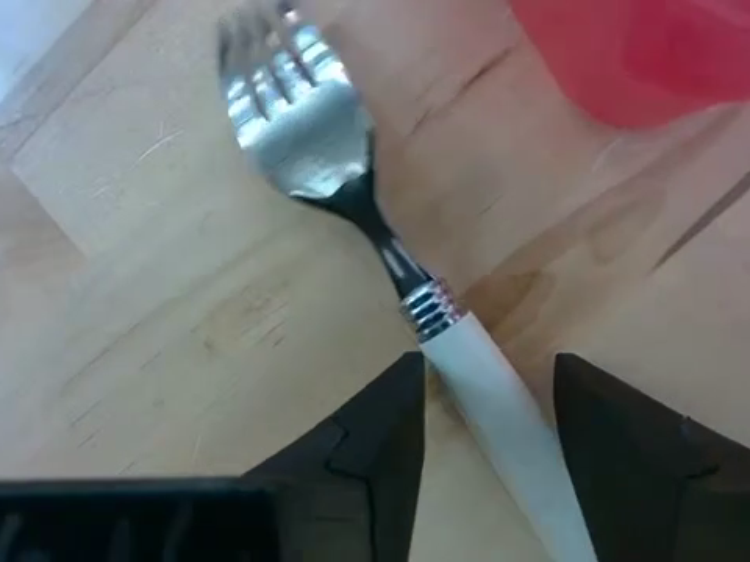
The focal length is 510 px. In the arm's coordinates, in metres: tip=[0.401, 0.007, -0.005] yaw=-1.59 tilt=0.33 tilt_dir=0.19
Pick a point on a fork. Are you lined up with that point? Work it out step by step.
Fork: pixel (303, 125)
Going straight down, the gripper lands at: (491, 373)
Gap right in the picture ≈ -0.038 m
Gap up in the picture ≈ 0.051 m
Picture right, in the arm's axes = (cos(yaw), sin(yaw)) = (cos(-1.59), sin(-1.59)) = (-0.019, -1.000)
Picture up, in the arm's axes = (-sin(yaw), cos(yaw)) = (1.000, -0.019)
Move = gap right · picture right + gap up · picture up = -0.038 · (-0.019, -1.000) + 0.051 · (1.000, -0.019) = (0.052, 0.037) m
New position = tip + move = (0.401, 0.007) + (0.052, 0.037) = (0.453, 0.044) m
Distance to move = √(0.052² + 0.037²) = 0.064 m
Lined up (within 0.02 m)? 0.064 ≥ 0.02, so no
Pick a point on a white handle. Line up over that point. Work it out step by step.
White handle: pixel (514, 436)
Going straight down, the gripper lands at: (491, 373)
Gap right in the picture ≈ 0.004 m
Gap up in the picture ≈ -0.011 m
Picture right, in the arm's axes = (cos(yaw), sin(yaw)) = (cos(-1.59), sin(-1.59)) = (-0.019, -1.000)
Picture up, in the arm's axes = (-sin(yaw), cos(yaw)) = (1.000, -0.019)
Move = gap right · picture right + gap up · picture up = 0.004 · (-0.019, -1.000) + (-0.011) · (1.000, -0.019) = (-0.011, -0.004) m
New position = tip + move = (0.401, 0.007) + (-0.011, -0.004) = (0.390, 0.003) m
Distance to move = √((-0.011)² + (-0.004)²) = 0.012 m
Lined up before moving (within 0.02 m)? 0.012 < 0.02, so yes
